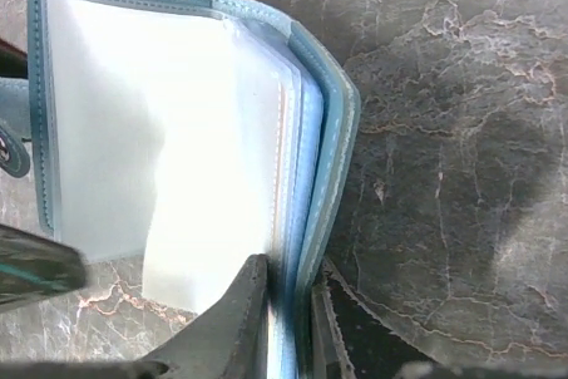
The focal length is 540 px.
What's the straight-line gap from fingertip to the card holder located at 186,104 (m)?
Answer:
0.060
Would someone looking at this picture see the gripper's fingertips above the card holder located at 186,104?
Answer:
no
